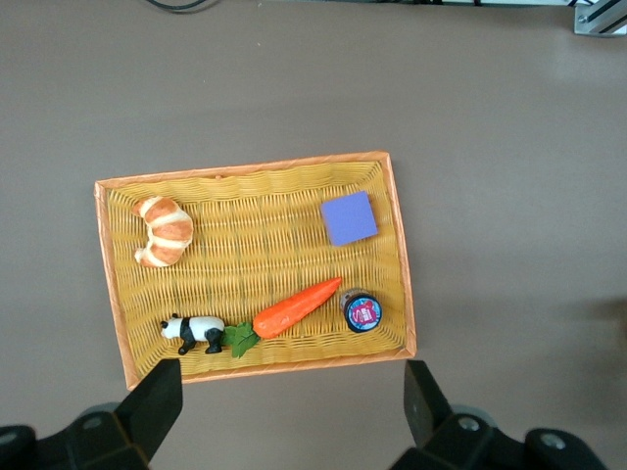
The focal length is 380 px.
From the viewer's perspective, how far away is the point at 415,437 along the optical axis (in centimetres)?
13.3

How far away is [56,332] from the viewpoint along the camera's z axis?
1.832ft

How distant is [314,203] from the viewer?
56.4 centimetres

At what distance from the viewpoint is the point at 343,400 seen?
57.7 centimetres

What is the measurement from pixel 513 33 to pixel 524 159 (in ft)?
0.630

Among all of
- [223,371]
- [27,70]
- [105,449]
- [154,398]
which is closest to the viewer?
[105,449]

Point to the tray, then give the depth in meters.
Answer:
[256, 246], 0.563 meters

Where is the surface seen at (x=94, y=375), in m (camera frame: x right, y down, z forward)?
(-0.332, 0.204, 0.562)

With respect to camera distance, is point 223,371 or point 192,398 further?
point 192,398

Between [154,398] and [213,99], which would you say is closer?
[154,398]

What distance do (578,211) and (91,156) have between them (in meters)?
0.743

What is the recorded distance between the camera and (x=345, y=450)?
0.578 metres

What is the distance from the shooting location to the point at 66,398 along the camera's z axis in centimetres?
56.1

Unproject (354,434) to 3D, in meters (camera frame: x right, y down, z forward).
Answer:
(0.058, 0.299, 0.578)

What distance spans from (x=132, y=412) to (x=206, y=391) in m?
0.500

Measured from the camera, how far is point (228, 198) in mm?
555

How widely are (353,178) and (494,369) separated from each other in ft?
1.205

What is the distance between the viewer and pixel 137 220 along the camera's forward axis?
21.30 inches
